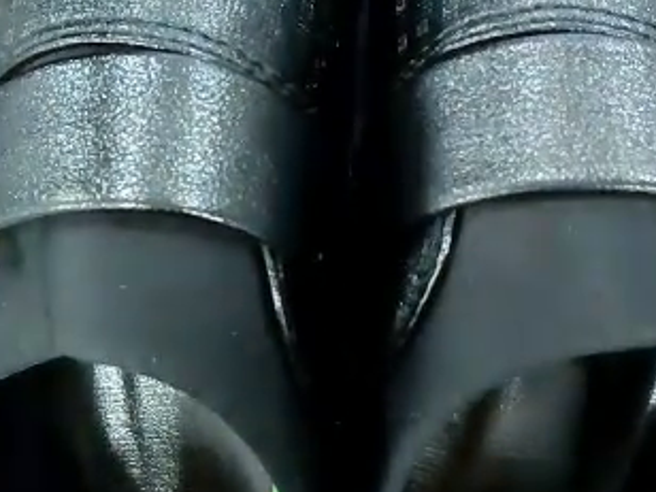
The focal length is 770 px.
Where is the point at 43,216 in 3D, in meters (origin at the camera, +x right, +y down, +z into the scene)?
(-0.035, -0.004, 0.091)

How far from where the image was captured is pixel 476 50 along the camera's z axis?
0.098 metres

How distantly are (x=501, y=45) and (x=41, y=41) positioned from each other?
62 millimetres

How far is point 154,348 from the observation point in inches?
3.45

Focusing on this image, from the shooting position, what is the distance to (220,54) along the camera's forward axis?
0.322ft

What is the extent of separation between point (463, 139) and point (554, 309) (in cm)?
2.4

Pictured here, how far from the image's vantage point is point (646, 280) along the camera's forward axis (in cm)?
8.4

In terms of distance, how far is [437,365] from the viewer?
9.2cm

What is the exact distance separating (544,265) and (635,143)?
19mm

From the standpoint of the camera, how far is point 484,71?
0.317 feet

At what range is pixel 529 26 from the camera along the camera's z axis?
9.5 centimetres

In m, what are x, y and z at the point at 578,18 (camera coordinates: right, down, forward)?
(0.033, -0.030, 0.094)

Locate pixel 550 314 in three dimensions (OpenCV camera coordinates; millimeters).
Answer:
(26, 8, 86)

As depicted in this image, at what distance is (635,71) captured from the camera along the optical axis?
91mm

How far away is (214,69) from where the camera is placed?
3.83 inches

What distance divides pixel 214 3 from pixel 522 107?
4.3cm

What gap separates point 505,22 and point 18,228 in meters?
0.069

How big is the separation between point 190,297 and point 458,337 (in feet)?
0.106
